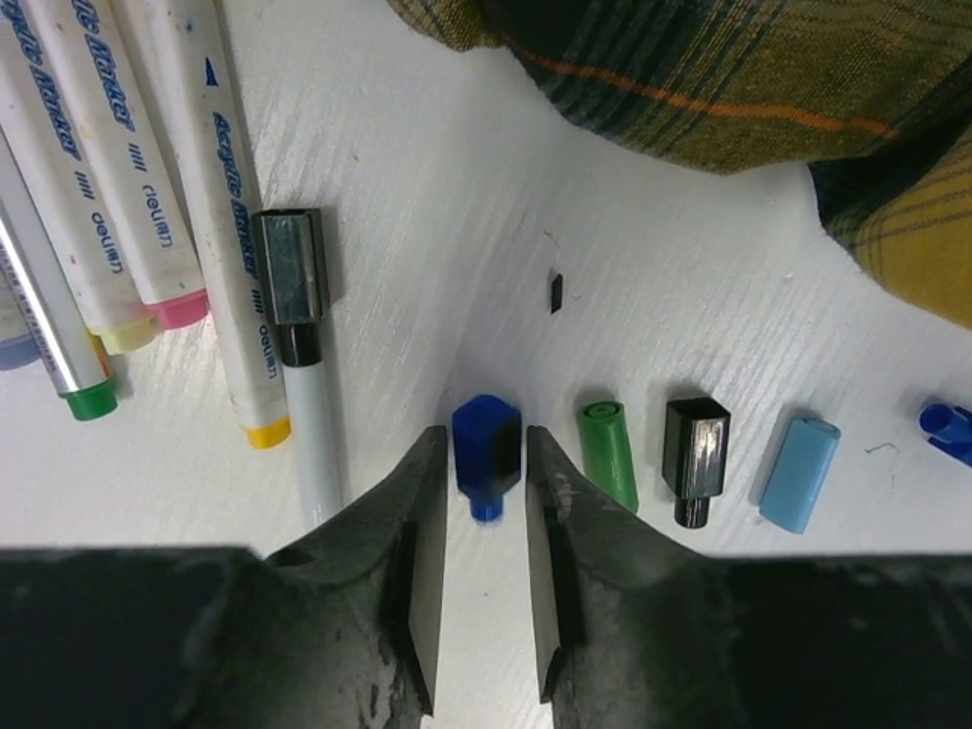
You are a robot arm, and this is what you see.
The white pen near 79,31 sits 11.6 centimetres from the gripper's fingertips.
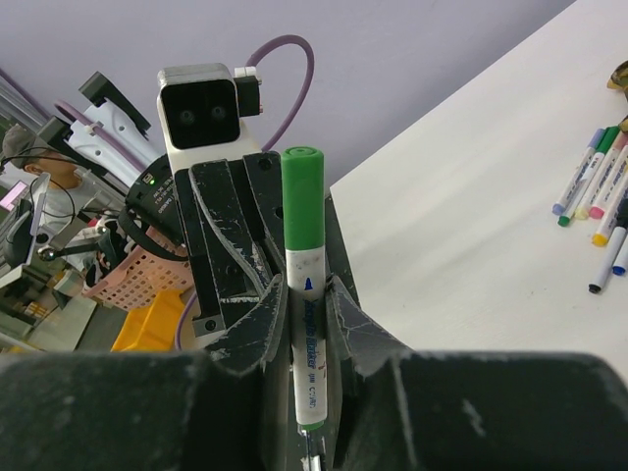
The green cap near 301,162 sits 5.6 centimetres from the gripper's fingertips.
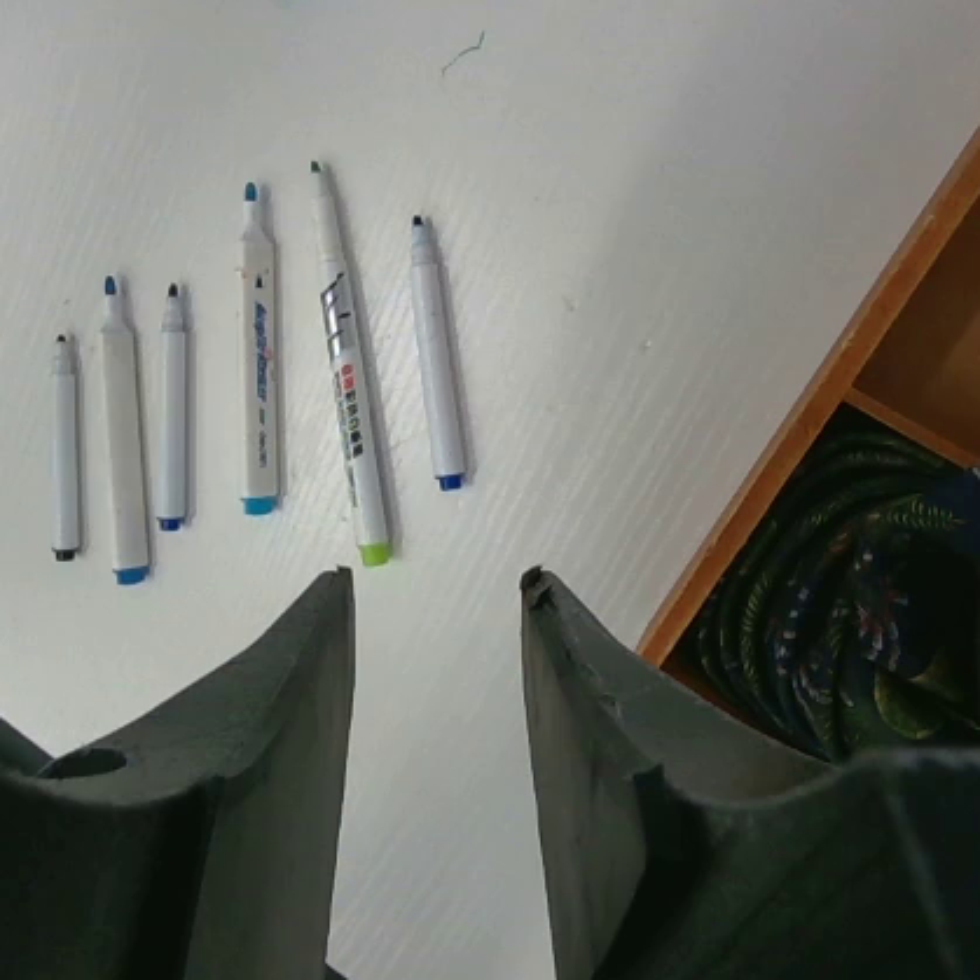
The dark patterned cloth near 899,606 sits 10.7 centimetres from the gripper's fingertips.
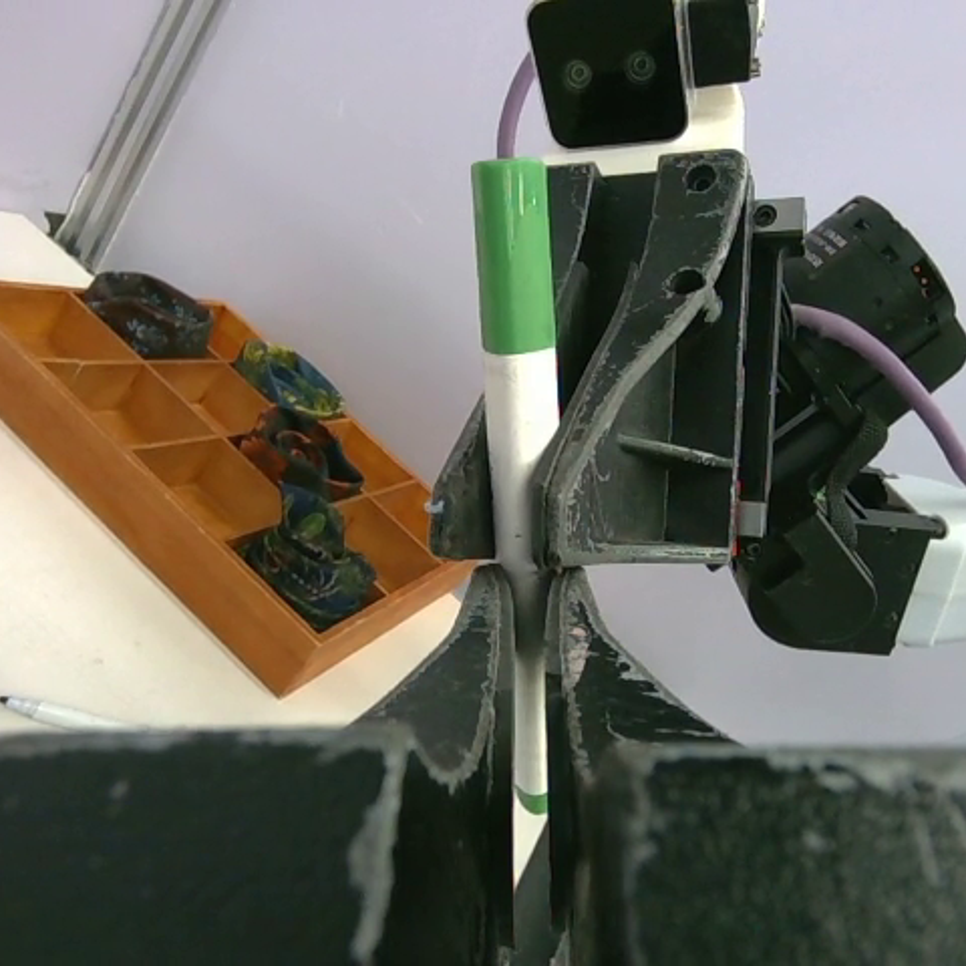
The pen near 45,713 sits 32.4 centimetres from the gripper's fingertips.
